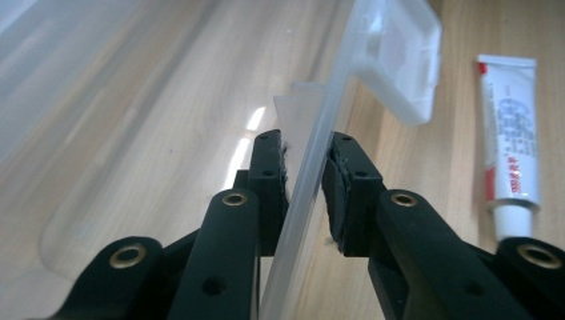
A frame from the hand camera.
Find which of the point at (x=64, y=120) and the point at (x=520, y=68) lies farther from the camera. The point at (x=64, y=120).
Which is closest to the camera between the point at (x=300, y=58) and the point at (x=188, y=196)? The point at (x=188, y=196).
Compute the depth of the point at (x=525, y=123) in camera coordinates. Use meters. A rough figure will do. 0.17 meters.
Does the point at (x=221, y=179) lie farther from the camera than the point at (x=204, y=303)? Yes.
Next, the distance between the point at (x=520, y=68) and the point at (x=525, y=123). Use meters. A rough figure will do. 0.05 meters.
